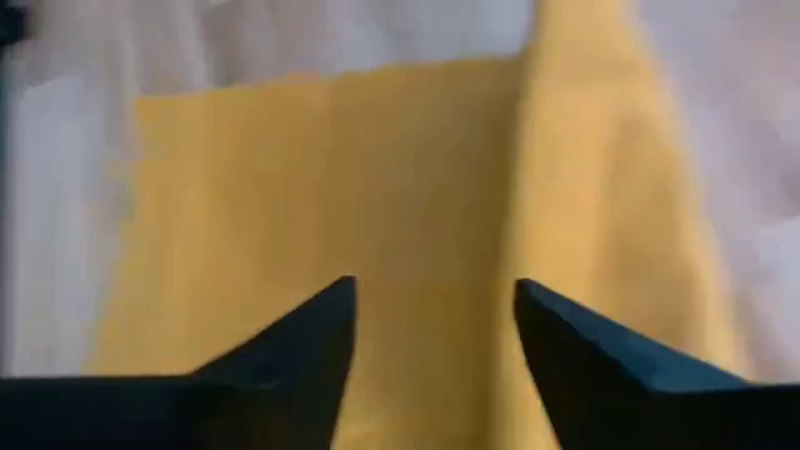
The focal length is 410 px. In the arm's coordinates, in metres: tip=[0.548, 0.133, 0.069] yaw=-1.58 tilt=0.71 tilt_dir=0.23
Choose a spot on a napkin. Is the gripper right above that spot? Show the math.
Napkin: at (375, 175)
Going straight down, the gripper lands at: (456, 320)
Gap right in the picture ≈ -0.038 m
Gap up in the picture ≈ 0.072 m
Picture right, in the arm's axes = (cos(yaw), sin(yaw)) = (cos(-1.58), sin(-1.58)) = (-0.009, -1.000)
Picture up, in the arm's axes = (-sin(yaw), cos(yaw)) = (1.000, -0.009)
Move = gap right × picture right + gap up × picture up = -0.038 × (-0.009, -1.000) + 0.072 × (1.000, -0.009) = (0.072, 0.037) m
Target = tip + move = (0.548, 0.133) + (0.072, 0.037) = (0.620, 0.170) m
Distance to move = √(0.072² + 0.037²) = 0.081 m
Lined up (within 0.02 m)? 0.081 ≥ 0.02, so no
